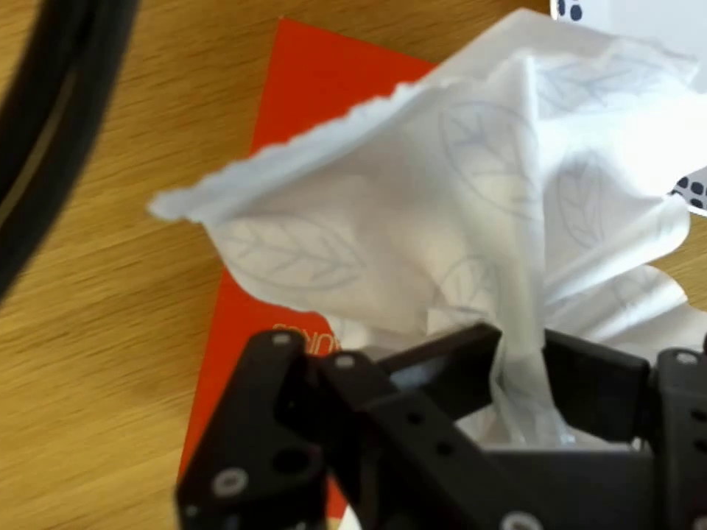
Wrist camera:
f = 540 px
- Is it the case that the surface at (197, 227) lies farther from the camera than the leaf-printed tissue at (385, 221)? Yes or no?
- Yes
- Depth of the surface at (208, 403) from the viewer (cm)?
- About 27.2 centimetres
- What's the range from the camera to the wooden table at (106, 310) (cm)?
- About 31.0 centimetres
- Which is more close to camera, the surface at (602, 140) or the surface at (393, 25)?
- The surface at (602, 140)
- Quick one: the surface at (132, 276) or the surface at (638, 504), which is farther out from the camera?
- The surface at (132, 276)
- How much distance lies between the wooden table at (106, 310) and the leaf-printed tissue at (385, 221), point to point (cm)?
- About 21.7 centimetres
